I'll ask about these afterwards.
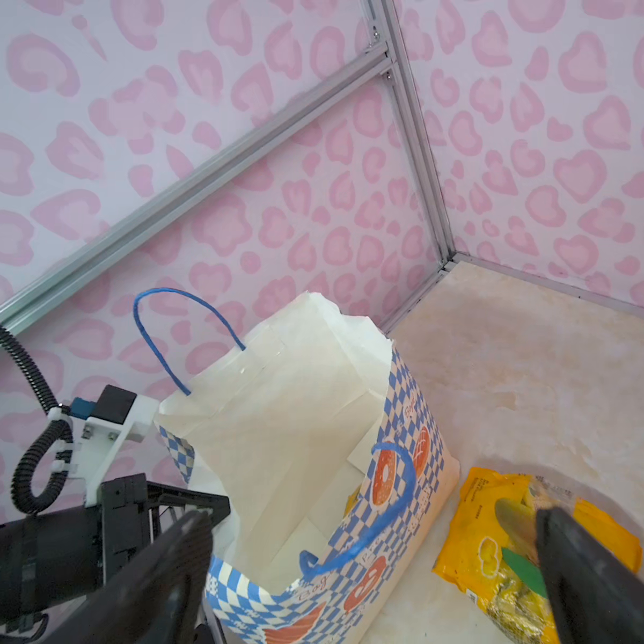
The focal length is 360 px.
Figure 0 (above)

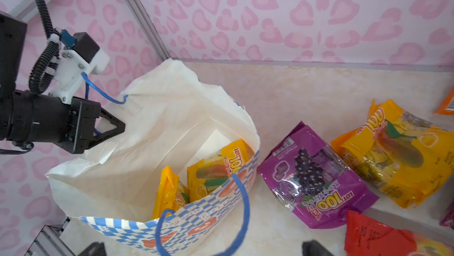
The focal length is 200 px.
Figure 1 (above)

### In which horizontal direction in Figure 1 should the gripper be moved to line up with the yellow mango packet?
Right

